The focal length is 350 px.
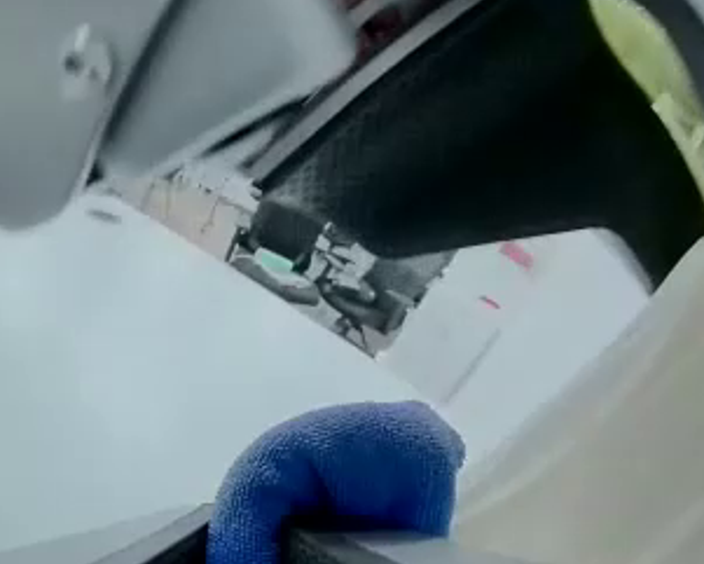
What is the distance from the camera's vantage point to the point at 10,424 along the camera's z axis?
14.0 cm

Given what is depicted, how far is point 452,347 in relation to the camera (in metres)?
1.271

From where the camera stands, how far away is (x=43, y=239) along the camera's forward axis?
330 millimetres

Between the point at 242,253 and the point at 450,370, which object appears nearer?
the point at 450,370

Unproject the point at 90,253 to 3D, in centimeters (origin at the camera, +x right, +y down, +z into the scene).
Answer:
(-31.8, -4.3, 36.3)

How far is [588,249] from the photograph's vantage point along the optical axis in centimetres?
94.8

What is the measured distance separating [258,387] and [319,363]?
121 millimetres

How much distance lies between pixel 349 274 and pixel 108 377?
198.0 cm

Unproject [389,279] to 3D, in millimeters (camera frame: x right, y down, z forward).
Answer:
(234, -16, 2271)

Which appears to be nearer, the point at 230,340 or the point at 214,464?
the point at 214,464

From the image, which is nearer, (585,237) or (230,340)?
(230,340)

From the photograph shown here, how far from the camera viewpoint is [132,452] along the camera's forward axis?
183 millimetres

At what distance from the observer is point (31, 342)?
0.202m

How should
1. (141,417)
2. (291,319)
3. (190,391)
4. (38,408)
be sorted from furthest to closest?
(291,319) → (190,391) → (141,417) → (38,408)

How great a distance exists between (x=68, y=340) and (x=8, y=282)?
0.104 meters

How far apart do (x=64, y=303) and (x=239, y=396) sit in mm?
193

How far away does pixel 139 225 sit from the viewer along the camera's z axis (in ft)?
1.698

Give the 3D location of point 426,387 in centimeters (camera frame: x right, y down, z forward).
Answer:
(28.1, 37.6, 128.5)

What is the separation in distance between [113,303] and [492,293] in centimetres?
122.9

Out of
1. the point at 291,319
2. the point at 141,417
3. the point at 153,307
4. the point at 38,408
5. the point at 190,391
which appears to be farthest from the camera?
the point at 291,319

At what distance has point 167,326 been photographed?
327 mm

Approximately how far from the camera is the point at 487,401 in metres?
0.960
